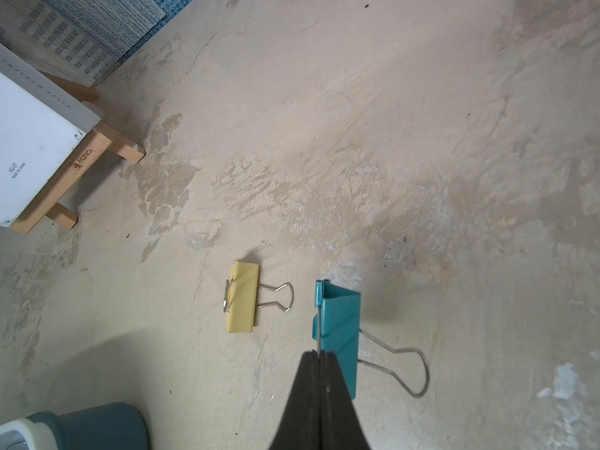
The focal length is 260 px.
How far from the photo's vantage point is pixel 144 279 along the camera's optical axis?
300 mm

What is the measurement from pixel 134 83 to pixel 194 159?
22.5 centimetres

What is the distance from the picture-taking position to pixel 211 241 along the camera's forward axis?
0.261m

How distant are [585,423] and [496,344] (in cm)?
4.3

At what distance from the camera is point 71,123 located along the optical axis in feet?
0.921

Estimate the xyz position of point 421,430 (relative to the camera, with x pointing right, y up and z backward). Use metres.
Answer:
(0.071, -0.111, -0.144)

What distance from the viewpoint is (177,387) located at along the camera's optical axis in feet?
0.790

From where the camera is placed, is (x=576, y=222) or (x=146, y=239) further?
(x=146, y=239)

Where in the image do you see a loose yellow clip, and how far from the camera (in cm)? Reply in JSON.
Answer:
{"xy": [243, 297], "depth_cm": 20.8}

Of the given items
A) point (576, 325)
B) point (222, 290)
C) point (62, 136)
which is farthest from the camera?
point (62, 136)

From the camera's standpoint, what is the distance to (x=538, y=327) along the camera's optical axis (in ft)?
0.417

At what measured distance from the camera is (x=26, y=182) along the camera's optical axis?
0.311 meters

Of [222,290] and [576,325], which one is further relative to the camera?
[222,290]

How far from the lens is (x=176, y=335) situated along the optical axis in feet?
0.839

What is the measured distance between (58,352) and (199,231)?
26.3 cm

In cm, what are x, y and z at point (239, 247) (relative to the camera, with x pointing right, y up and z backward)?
(-5.4, -1.9, -24.2)

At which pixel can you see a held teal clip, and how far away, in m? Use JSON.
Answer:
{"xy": [339, 324], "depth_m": 0.132}

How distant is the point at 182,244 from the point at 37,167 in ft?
0.599

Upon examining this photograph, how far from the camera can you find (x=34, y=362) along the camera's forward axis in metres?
0.376
